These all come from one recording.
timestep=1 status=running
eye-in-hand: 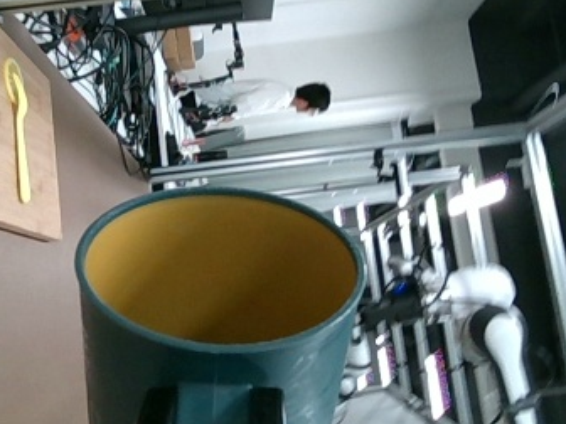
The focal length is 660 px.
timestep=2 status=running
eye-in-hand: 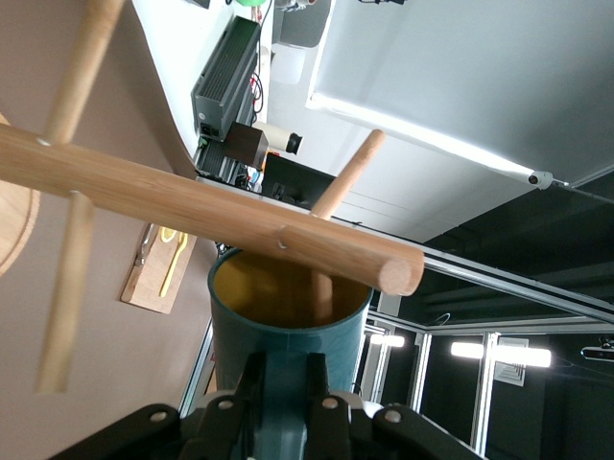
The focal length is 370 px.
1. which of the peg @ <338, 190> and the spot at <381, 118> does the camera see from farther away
the spot at <381, 118>
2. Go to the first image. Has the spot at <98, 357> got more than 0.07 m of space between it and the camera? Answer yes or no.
yes
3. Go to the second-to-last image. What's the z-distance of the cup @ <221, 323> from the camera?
0.212 m
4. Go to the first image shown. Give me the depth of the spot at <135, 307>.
0.196 m
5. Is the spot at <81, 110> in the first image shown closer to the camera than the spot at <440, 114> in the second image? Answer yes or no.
yes
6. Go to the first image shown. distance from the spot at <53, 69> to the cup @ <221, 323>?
0.890 m
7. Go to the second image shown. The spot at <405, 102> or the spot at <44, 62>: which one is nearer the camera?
the spot at <44, 62>
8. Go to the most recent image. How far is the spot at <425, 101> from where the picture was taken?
2.950 m
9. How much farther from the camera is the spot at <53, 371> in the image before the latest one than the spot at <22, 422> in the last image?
0.425 m
